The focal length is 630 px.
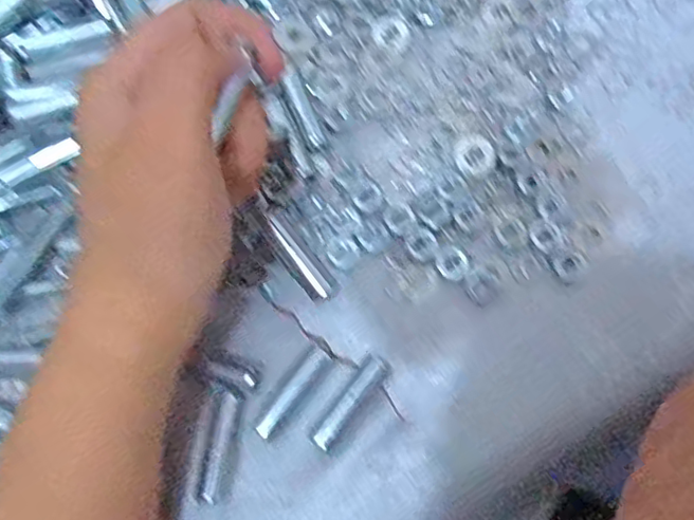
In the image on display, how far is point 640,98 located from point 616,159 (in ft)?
0.109

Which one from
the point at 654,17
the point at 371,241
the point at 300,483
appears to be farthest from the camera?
the point at 654,17

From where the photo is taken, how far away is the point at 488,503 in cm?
24.1

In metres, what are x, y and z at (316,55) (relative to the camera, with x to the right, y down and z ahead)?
(-0.014, -0.095, 0.294)

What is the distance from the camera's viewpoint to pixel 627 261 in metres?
0.249

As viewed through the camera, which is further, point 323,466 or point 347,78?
point 347,78

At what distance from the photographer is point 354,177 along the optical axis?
0.888 ft

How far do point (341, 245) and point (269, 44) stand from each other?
86 mm

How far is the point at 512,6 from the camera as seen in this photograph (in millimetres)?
293

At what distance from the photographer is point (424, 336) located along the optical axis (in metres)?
0.248

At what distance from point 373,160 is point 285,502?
14.3 cm

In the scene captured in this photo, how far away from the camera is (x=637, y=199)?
0.849ft

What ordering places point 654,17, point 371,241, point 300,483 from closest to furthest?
1. point 300,483
2. point 371,241
3. point 654,17

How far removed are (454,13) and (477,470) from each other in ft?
0.673

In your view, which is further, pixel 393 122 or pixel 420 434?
pixel 393 122

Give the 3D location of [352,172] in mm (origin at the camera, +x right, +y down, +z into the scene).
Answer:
(3, -38, 271)

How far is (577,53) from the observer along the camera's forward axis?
0.285 m

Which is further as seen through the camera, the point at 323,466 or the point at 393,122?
the point at 393,122

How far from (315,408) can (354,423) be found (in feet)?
0.052

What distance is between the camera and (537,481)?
24.3 cm

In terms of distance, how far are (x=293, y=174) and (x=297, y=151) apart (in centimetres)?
1.1

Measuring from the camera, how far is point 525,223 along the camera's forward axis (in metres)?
0.256

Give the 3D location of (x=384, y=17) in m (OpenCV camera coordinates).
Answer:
(0.018, -0.115, 0.298)
